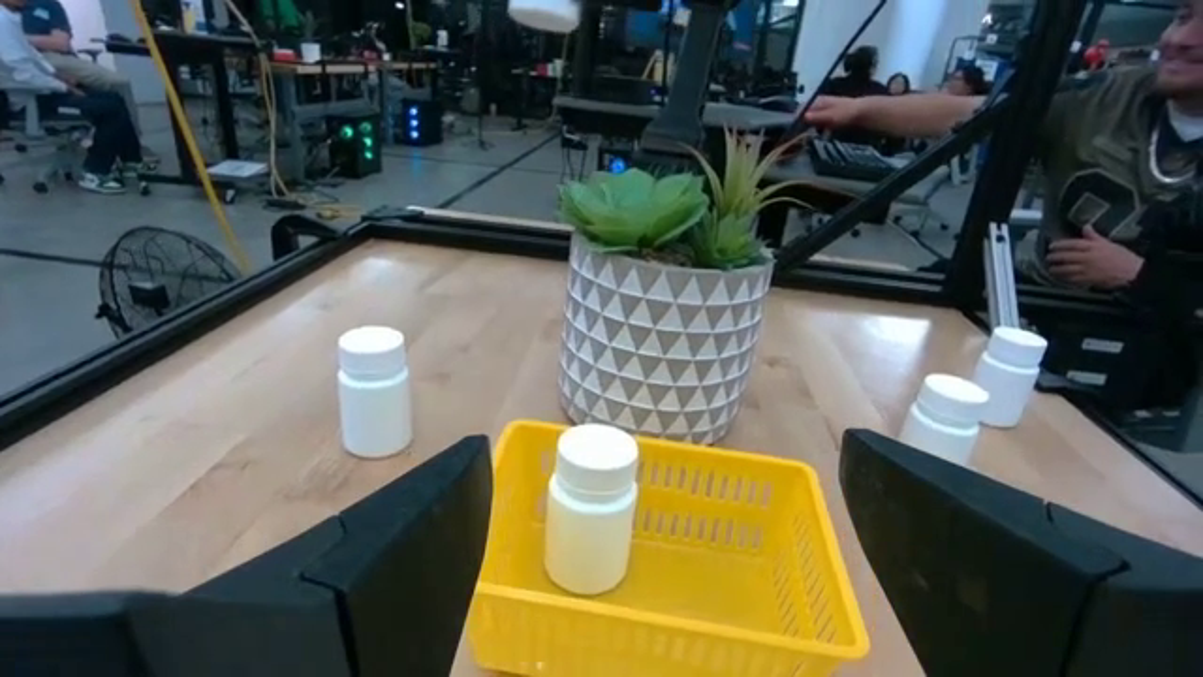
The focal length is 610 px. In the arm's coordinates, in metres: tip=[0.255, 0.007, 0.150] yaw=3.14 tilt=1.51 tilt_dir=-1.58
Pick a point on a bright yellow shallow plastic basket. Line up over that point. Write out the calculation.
Bright yellow shallow plastic basket: pixel (734, 602)
Going straight down, the gripper lands: below the picture
Error right in the picture ≈ 0.066 m
Error up in the picture ≈ 0.121 m
Picture right, in the arm's axes = (cos(yaw), sin(yaw)) = (cos(3.14), sin(3.14)) = (-1.000, 0.002)
Picture up, in the arm's axes = (-sin(yaw), cos(yaw)) = (-0.002, -1.000)
Move = error right × picture right + error up × picture up = 0.066 × (-1.000, 0.002) + 0.121 × (-0.002, -1.000) = (-0.066, -0.121) m
Goal = tip + move = (0.255, 0.007) + (-0.066, -0.121) = (0.189, -0.114) m
Distance to move = √((-0.066)² + (-0.121)²) = 0.138 m
Lined up to begin with (within 0.02 m)? 0.138 ≥ 0.02, so no
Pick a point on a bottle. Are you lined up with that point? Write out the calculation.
Bottle: pixel (591, 488)
Going straight down, the gripper lands: below the picture
Error right in the picture ≈ -0.007 m
Error up in the picture ≈ 0.119 m
Picture right, in the arm's axes = (cos(yaw), sin(yaw)) = (cos(3.14), sin(3.14)) = (-1.000, 0.002)
Picture up, in the arm's axes = (-sin(yaw), cos(yaw)) = (-0.002, -1.000)
Move = error right × picture right + error up × picture up = -0.007 × (-1.000, 0.002) + 0.119 × (-0.002, -1.000) = (0.007, -0.119) m
Goal = tip + move = (0.255, 0.007) + (0.007, -0.119) = (0.262, -0.112) m
Distance to move = √(0.007² + (-0.119)²) = 0.119 m
Lined up (within 0.02 m)? 0.119 ≥ 0.02, so no
